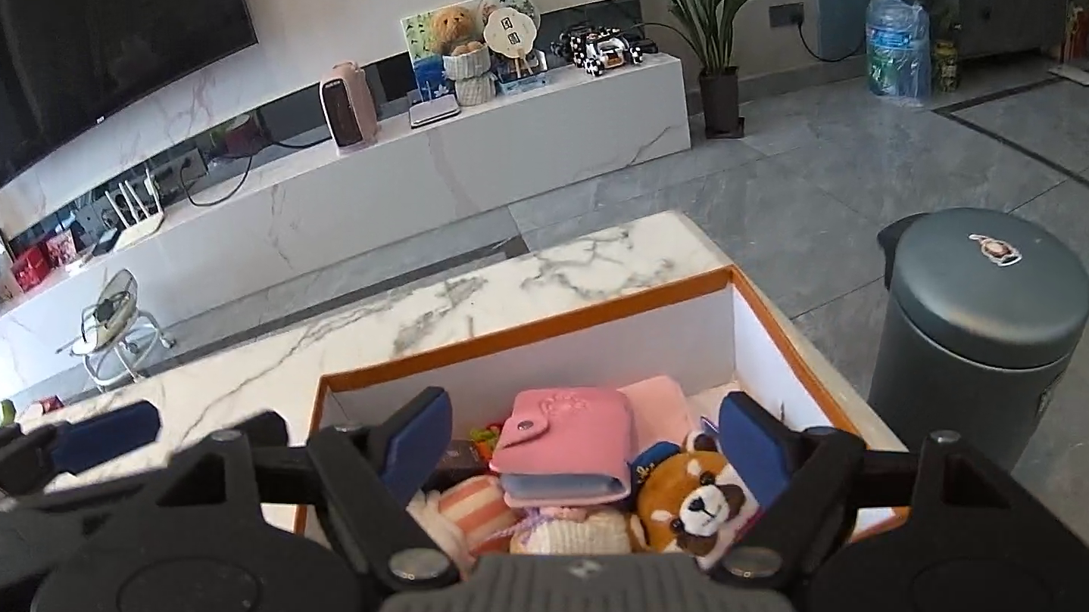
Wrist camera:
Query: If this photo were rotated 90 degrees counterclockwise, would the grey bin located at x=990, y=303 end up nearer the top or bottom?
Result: top
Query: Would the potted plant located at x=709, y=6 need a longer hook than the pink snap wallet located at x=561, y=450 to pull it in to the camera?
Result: yes
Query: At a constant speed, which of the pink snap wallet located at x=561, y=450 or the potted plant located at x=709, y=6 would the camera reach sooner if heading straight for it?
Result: the pink snap wallet
